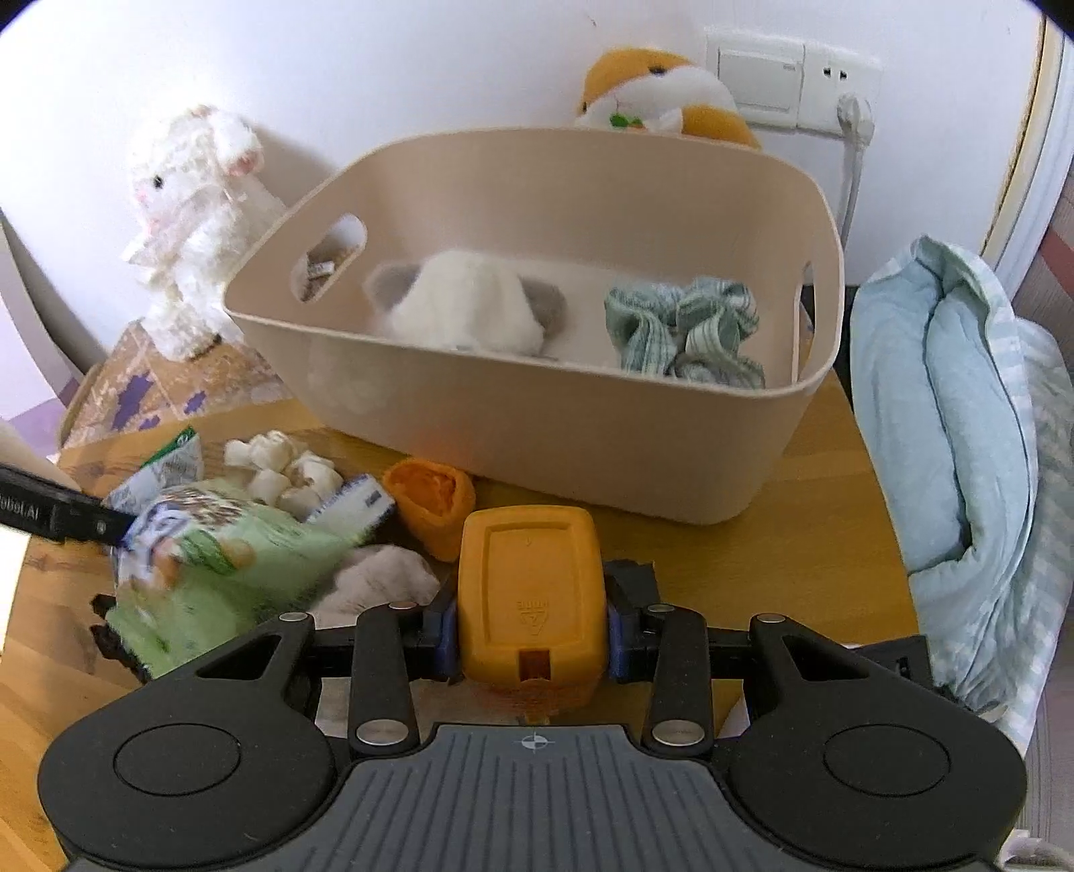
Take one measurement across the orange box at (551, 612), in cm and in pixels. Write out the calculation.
Real span ≈ 3.3 cm
Endpoints: (458, 617), (606, 610)
Apparent span = sqrt((606 - 458)^2 + (617 - 610)^2) = 148 px
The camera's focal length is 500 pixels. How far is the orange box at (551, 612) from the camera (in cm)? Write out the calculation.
Distance = focal length * real span / apparent span = 500 * 3.3 / 148 = 11.1 cm
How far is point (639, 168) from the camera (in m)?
0.266
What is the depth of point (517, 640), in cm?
10.3
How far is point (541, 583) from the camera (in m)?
0.112
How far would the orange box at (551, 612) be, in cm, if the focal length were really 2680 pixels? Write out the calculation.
Distance = focal length * real span / apparent span = 2680 * 3.3 / 148 = 59.8 cm
